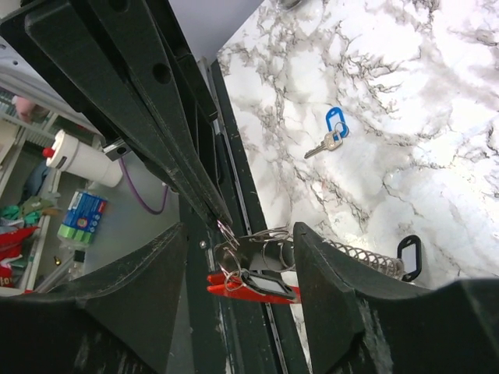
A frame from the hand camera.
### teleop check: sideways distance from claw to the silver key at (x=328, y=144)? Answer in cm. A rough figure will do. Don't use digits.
Right ten centimetres.

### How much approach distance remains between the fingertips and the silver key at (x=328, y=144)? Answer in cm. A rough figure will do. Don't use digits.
Twenty centimetres.

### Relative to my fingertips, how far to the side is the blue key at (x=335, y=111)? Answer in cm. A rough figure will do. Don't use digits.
Right eleven centimetres.

